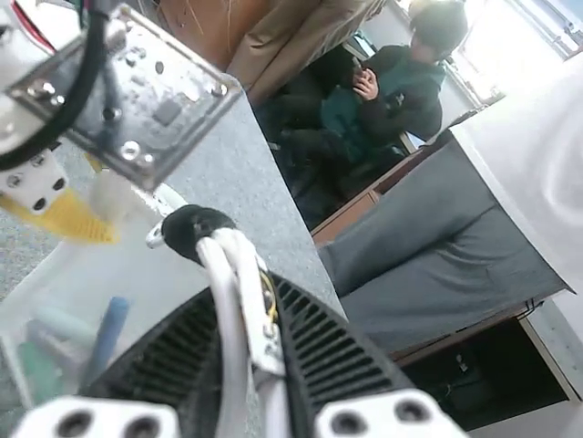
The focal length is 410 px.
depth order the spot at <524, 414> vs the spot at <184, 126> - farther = the spot at <524, 414>
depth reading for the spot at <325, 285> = 605 millimeters
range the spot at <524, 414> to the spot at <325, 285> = 1286 millimeters
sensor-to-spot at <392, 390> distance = 81 millimeters
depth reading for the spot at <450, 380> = 1623 millimeters
